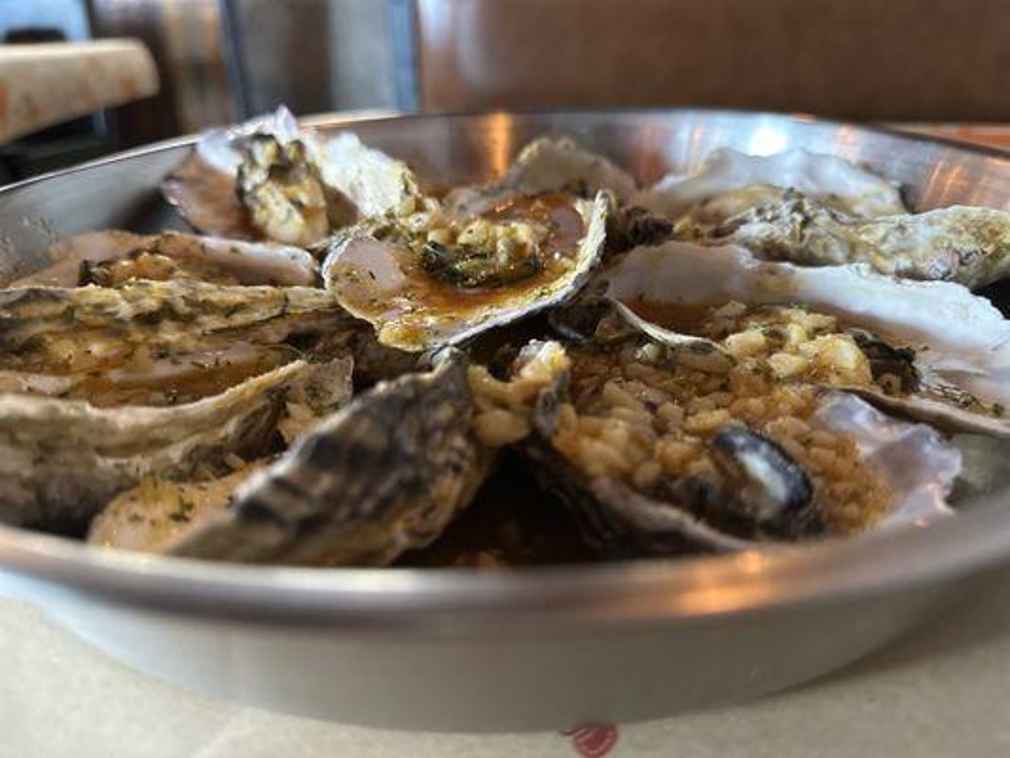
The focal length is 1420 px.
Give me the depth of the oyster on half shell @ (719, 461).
approximately 274 millimetres
